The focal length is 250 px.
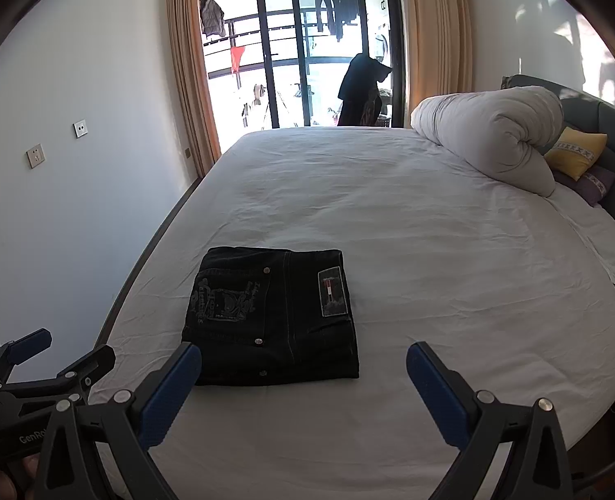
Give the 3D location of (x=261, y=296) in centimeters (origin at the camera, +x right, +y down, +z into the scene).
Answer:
(-6.6, 6.7, 35.5)

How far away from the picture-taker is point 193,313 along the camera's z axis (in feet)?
1.05

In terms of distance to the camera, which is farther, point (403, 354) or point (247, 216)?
point (247, 216)

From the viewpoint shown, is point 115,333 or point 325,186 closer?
point 115,333

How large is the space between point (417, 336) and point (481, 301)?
15.8cm

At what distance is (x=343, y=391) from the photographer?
26.3 centimetres

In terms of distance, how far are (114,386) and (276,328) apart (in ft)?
0.86

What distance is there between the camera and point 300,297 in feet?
1.17

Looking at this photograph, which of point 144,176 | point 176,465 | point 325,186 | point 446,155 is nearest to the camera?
point 176,465

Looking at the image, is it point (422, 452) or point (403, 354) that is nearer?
point (422, 452)

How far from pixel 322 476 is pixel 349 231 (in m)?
0.42

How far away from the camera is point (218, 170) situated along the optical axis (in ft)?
2.62

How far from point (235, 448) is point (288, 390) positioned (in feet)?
0.32

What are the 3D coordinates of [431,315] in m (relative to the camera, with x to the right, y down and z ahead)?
(0.191, 0.098, 0.344)

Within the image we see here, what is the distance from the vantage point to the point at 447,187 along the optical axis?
680 mm

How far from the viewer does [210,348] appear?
0.28 metres

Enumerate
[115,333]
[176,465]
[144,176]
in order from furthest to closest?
[144,176]
[115,333]
[176,465]

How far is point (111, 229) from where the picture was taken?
45.14 inches

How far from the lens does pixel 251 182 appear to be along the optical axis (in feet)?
2.30

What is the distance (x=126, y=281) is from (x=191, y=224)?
3.843ft

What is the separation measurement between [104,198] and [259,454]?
1495 mm

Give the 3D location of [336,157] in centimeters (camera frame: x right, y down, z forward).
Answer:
(10.4, -33.0, 84.4)

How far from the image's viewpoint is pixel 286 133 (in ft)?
3.69
